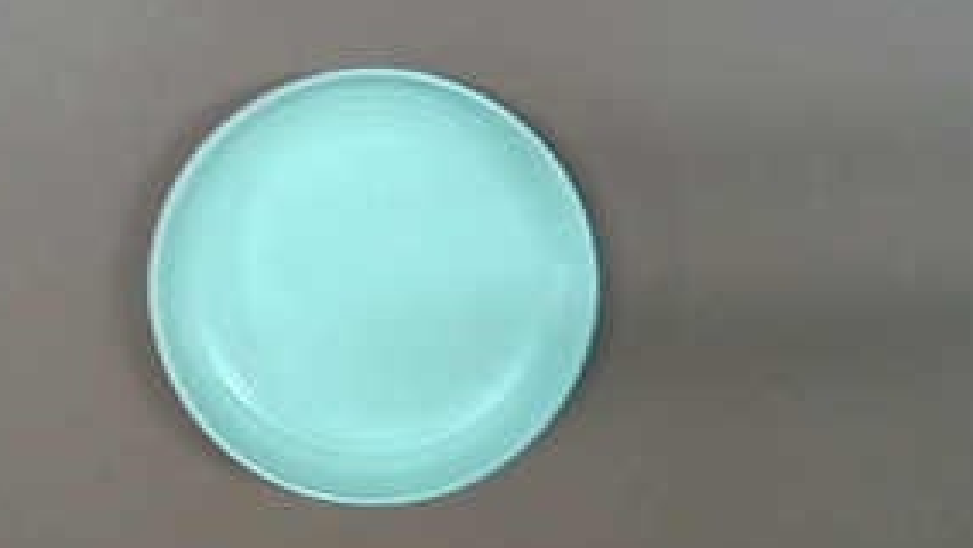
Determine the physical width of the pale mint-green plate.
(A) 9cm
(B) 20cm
(B)
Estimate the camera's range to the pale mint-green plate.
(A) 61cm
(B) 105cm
(A)
